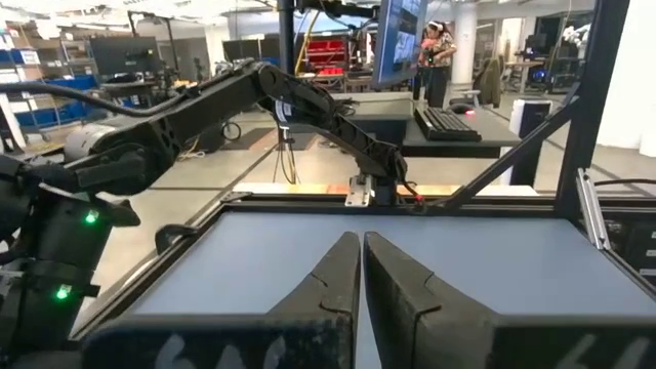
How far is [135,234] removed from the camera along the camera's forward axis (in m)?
2.382

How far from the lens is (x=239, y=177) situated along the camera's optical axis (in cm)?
335.6

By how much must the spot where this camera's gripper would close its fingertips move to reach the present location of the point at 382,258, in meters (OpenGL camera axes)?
(0.003, 0.001, 0.026)

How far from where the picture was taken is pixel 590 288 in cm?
46.1

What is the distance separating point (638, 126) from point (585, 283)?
147.02 inches

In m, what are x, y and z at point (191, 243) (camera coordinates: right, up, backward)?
(-0.264, -0.105, -0.625)

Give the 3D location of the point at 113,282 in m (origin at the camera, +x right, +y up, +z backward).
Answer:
(-1.232, -0.537, -1.860)

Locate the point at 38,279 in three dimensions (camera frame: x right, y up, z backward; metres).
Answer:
(-0.208, -0.065, -0.234)

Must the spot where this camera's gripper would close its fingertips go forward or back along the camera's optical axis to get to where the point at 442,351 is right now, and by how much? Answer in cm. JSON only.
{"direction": "back", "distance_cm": 6.2}

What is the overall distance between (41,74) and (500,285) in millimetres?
6141

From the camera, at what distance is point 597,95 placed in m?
0.566

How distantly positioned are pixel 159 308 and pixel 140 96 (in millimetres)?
4199

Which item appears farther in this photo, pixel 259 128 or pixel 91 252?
pixel 259 128

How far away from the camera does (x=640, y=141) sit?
10.280 ft

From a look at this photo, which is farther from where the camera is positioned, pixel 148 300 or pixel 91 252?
pixel 148 300

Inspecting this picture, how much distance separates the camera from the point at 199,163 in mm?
3883

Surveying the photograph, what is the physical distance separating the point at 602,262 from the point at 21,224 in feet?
2.324

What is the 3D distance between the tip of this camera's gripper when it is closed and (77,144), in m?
0.286

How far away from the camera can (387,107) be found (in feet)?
3.769

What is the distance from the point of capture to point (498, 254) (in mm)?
548

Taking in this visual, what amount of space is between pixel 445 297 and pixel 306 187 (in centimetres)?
81.2

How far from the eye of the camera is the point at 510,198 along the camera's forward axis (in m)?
0.705

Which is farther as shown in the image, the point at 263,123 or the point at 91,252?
the point at 263,123

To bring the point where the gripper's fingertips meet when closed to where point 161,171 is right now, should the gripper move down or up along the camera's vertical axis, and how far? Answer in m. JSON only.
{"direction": "up", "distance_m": 0.034}

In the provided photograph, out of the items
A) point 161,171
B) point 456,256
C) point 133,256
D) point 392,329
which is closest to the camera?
point 392,329

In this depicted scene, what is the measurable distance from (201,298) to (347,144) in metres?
0.332

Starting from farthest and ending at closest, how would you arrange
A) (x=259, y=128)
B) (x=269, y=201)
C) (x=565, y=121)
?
(x=259, y=128)
(x=269, y=201)
(x=565, y=121)
